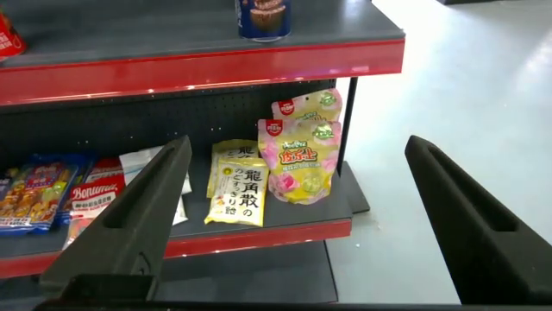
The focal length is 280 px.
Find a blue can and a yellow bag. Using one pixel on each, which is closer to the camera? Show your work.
Blue can: at (263, 18), depth ≈ 31.6 cm
Yellow bag: at (239, 183), depth ≈ 69.5 cm
Compare the depths: 31.6 < 69.5
Closer to the camera: blue can
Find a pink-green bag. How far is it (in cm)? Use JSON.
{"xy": [304, 151], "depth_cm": 60.0}
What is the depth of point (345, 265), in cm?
110.4
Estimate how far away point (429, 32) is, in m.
2.405
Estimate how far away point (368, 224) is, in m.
1.232
